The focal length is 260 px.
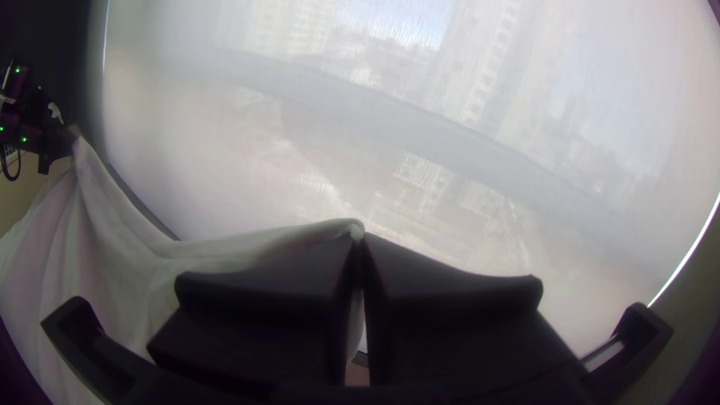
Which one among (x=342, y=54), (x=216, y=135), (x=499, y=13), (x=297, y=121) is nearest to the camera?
(x=499, y=13)

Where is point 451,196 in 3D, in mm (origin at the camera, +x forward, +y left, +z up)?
(329, -122, -33)

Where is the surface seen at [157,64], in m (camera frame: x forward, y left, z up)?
(0.431, 0.483, 0.255)

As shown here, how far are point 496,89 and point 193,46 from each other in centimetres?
52.0

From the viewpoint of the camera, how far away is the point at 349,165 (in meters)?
0.366

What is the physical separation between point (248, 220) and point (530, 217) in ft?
1.657

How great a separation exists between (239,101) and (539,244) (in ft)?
1.730

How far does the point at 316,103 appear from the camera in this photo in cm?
34.7

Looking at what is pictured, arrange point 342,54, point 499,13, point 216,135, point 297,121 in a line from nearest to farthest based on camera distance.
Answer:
point 499,13
point 342,54
point 297,121
point 216,135

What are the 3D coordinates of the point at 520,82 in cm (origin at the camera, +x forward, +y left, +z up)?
(24.4, -18.4, 10.4)

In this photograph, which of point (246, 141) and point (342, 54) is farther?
point (246, 141)

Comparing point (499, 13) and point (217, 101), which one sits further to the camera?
point (217, 101)

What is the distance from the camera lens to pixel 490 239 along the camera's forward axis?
331mm

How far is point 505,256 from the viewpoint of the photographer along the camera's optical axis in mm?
330

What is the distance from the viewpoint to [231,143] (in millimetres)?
431

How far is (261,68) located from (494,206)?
393mm

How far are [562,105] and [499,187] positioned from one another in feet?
0.444

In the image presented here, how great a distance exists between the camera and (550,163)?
263 millimetres

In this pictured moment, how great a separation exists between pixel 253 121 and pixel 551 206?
1.543 ft

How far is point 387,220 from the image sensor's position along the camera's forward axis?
379 millimetres

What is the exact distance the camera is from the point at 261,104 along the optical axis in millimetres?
378

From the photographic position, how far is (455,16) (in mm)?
242
